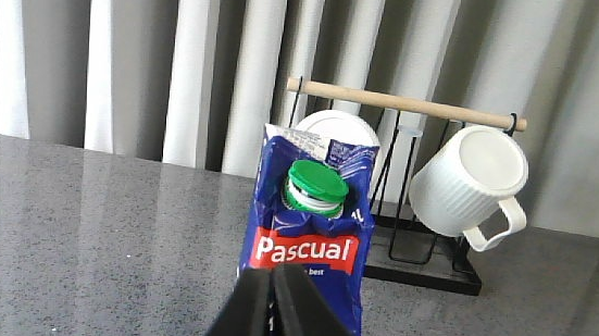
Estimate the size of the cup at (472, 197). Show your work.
Real span ~ 11.4 cm
Edges: (438, 233), (520, 148)
Apparent span = sqrt((520 - 438)**2 + (233 - 148)**2) = 118 px
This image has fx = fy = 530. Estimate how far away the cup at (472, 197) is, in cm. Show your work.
Depth = focal length * real span / apparent span = 530 * 11.4 / 118 = 51.2 cm
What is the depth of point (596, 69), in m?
0.662
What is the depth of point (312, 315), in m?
0.089
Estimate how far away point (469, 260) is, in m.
0.580
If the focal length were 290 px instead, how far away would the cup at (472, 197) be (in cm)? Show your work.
Depth = focal length * real span / apparent span = 290 * 11.4 / 118 = 28.0 cm
